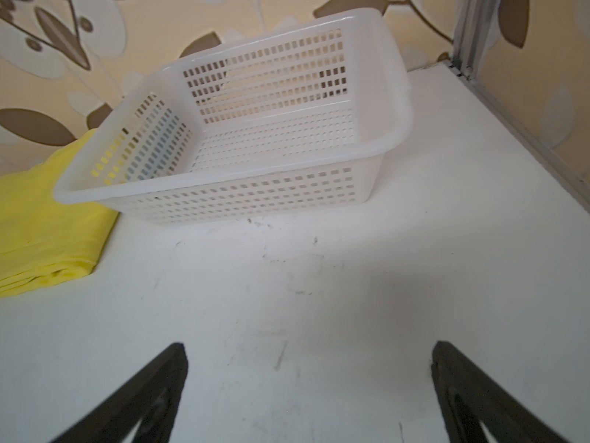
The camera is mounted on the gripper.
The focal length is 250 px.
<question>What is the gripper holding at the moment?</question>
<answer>Nothing</answer>
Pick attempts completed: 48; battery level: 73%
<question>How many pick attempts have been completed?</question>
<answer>48 pick attempts have been completed.</answer>
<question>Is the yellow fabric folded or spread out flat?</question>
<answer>The yellow fabric is folded.</answer>
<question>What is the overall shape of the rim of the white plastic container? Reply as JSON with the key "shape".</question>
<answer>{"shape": "rounded rectangle"}</answer>
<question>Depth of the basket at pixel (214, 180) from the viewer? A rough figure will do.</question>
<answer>Around 9 inches.</answer>
